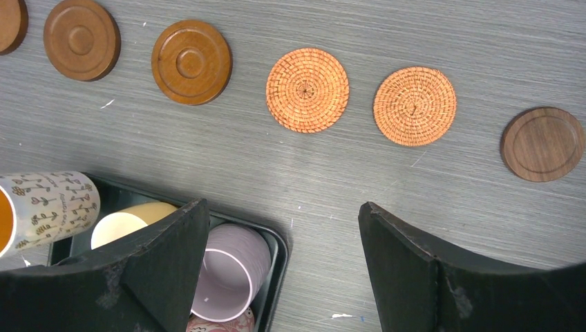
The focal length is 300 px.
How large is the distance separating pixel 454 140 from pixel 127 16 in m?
0.465

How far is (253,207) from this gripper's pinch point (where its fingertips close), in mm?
273

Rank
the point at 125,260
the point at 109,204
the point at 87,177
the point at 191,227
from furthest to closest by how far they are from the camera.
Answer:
the point at 109,204
the point at 87,177
the point at 191,227
the point at 125,260

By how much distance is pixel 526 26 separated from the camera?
1.150ft

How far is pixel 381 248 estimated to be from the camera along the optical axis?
0.373ft

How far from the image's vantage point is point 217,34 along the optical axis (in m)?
0.385

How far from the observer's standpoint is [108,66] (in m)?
0.407

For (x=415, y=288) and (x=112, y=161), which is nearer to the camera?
(x=415, y=288)

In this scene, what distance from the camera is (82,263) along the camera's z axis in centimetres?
7.0

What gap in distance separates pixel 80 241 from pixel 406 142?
497 millimetres

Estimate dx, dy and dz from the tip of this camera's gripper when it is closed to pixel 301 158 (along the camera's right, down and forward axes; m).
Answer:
(0.019, -0.033, 0.251)

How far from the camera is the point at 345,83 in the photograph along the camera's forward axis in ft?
1.239

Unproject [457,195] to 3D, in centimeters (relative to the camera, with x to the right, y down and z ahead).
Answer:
(21.6, 3.3, 38.2)

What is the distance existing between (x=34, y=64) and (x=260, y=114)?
13.57 inches

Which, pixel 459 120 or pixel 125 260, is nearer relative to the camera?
pixel 125 260

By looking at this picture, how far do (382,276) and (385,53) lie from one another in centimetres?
33.1

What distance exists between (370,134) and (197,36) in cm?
25.9

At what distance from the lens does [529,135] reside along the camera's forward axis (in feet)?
1.171

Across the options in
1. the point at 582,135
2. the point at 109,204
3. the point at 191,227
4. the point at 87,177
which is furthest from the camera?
the point at 109,204

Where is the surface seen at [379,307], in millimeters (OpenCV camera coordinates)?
(36, 55, 118)

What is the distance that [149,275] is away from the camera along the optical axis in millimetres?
86

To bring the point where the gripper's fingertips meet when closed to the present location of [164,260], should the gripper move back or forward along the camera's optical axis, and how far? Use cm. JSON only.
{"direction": "back", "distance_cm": 5.3}

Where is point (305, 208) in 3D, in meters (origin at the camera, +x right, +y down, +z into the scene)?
(0.022, 0.053, 0.408)

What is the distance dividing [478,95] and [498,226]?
0.555ft

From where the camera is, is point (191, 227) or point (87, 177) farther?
point (87, 177)

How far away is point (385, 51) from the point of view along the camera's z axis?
37.3 centimetres

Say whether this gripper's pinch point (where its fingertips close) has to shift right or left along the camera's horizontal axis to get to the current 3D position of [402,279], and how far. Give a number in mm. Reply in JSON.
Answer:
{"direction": "right", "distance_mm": 38}
